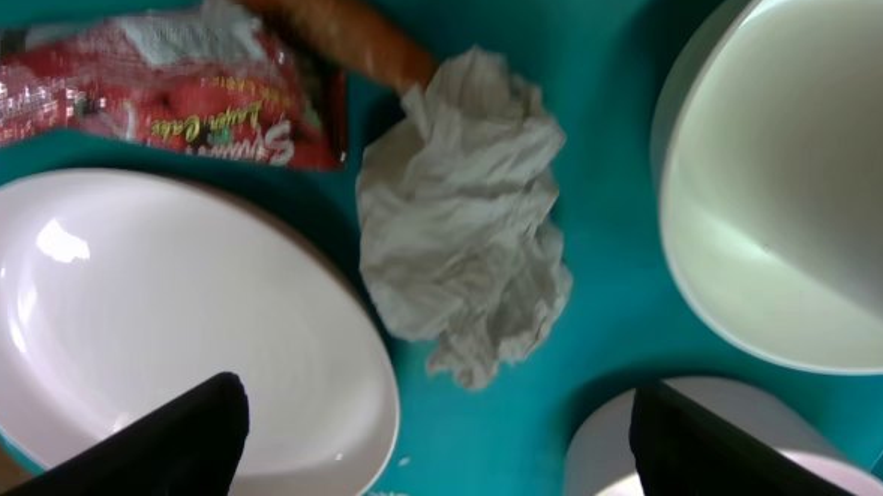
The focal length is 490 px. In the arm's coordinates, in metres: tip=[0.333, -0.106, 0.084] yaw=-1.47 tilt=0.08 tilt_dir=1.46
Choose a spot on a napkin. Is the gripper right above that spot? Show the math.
Napkin: at (466, 277)
Where the gripper would land: (452, 256)
Offset right in the image ~ 0.004 m
Offset up in the image ~ -0.006 m
Image right, in the arm's axes = (cos(yaw), sin(yaw)) = (cos(-1.47), sin(-1.47)) = (0.101, -0.995)
Image up, in the arm's axes = (-sin(yaw), cos(yaw)) = (0.995, 0.101)
Move = offset right * image right + offset up * image up = 0.004 * (0.101, -0.995) + (-0.006) * (0.995, 0.101) = (-0.006, -0.005) m
Goal = tip + move = (0.333, -0.106) + (-0.006, -0.005) = (0.327, -0.111) m
Distance to move = sqrt((-0.006)**2 + (-0.005)**2) = 0.008 m
Lined up (within 0.02 m)? 0.008 < 0.02, so yes
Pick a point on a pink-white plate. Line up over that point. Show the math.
Pink-white plate: at (141, 288)
Where the gripper would land: (452, 256)
Offset right in the image ~ -0.127 m
Offset up in the image ~ -0.036 m
Image right, in the arm's axes = (cos(yaw), sin(yaw)) = (cos(-1.47), sin(-1.47)) = (0.101, -0.995)
Image up, in the arm's axes = (-sin(yaw), cos(yaw)) = (0.995, 0.101)
Move = offset right * image right + offset up * image up = -0.127 * (0.101, -0.995) + (-0.036) * (0.995, 0.101) = (-0.049, 0.123) m
Goal = tip + move = (0.333, -0.106) + (-0.049, 0.123) = (0.284, 0.017) m
Distance to move = sqrt((-0.049)**2 + 0.123**2) = 0.132 m
Lined up before the move (within 0.02 m)? 0.132 >= 0.02, so no
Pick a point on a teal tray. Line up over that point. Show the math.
Teal tray: at (591, 18)
Where the gripper would land: (452, 256)
Offset right in the image ~ 0.039 m
Offset up in the image ~ 0.066 m
Image right, in the arm's axes = (cos(yaw), sin(yaw)) = (cos(-1.47), sin(-1.47)) = (0.101, -0.995)
Image up, in the arm's axes = (-sin(yaw), cos(yaw)) = (0.995, 0.101)
Move = offset right * image right + offset up * image up = 0.039 * (0.101, -0.995) + 0.066 * (0.995, 0.101) = (0.070, -0.032) m
Goal = tip + move = (0.333, -0.106) + (0.070, -0.032) = (0.403, -0.138) m
Distance to move = sqrt(0.070**2 + (-0.032)**2) = 0.077 m
Lined up before the move (within 0.02 m)? 0.077 >= 0.02, so no
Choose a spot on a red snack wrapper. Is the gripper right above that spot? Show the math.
Red snack wrapper: at (171, 81)
Where the gripper would land: (452, 256)
Offset right in the image ~ -0.080 m
Offset up in the image ~ 0.049 m
Image right, in the arm's axes = (cos(yaw), sin(yaw)) = (cos(-1.47), sin(-1.47)) = (0.101, -0.995)
Image up, in the arm's axes = (-sin(yaw), cos(yaw)) = (0.995, 0.101)
Move = offset right * image right + offset up * image up = -0.080 * (0.101, -0.995) + 0.049 * (0.995, 0.101) = (0.041, 0.085) m
Goal = tip + move = (0.333, -0.106) + (0.041, 0.085) = (0.374, -0.021) m
Distance to move = sqrt(0.041**2 + 0.085**2) = 0.094 m
Lined up (within 0.02 m)? 0.094 >= 0.02, so no
